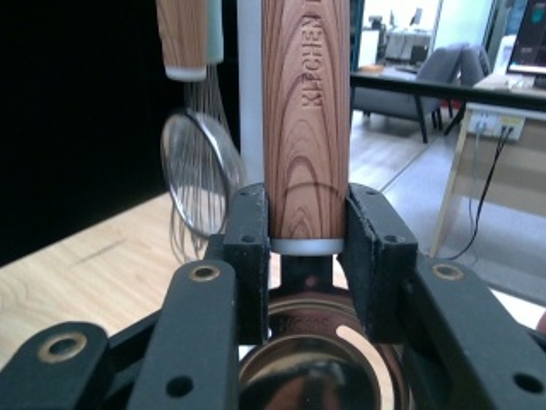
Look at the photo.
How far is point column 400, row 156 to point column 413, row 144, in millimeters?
Around 332 mm.
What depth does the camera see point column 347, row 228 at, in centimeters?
About 9.6 cm.
